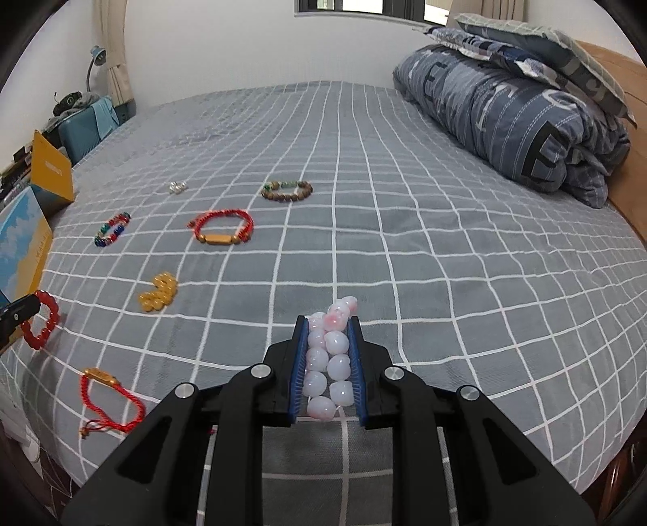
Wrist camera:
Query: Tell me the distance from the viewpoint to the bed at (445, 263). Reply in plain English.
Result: The depth of the bed at (445, 263) is 22.0 cm.
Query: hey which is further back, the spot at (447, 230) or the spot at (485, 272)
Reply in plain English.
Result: Of the two, the spot at (447, 230) and the spot at (485, 272), the farther is the spot at (447, 230).
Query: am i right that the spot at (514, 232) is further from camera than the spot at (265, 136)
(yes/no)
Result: No
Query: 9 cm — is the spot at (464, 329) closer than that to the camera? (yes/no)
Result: No
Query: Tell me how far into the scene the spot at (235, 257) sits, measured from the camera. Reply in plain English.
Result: The spot at (235, 257) appears at a camera distance of 21.9 cm.
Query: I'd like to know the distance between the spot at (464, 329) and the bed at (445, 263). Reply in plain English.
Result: The distance from the spot at (464, 329) to the bed at (445, 263) is 7.1 cm.
